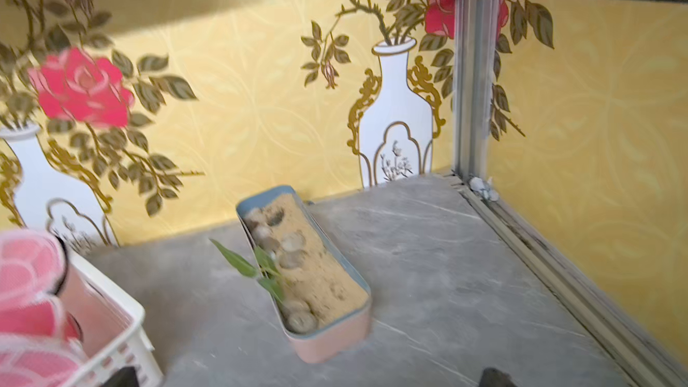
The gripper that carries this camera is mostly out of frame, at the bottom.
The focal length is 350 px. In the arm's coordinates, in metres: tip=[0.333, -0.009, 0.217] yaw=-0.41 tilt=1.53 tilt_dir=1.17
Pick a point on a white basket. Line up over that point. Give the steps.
White basket: at (127, 352)
Spot straight below the gripper: below the picture
Error right in the picture: about -0.180 m
Error up in the picture: about 0.138 m
Picture right, in the arm's axes = (cos(yaw), sin(yaw)) = (cos(-0.41), sin(-0.41)) = (0.917, -0.399)
Picture up, in the arm's axes = (-sin(yaw), cos(yaw)) = (0.399, 0.917)
Move = error right * picture right + error up * picture up = -0.180 * (0.917, -0.399) + 0.138 * (0.399, 0.917) = (-0.110, 0.198) m
Target = tip + move = (0.333, -0.009) + (-0.110, 0.198) = (0.223, 0.189) m
Length of the move = sqrt((-0.110)^2 + 0.198^2) = 0.227 m
Lined up already (within 0.02 m)? 0.227 >= 0.02, so no
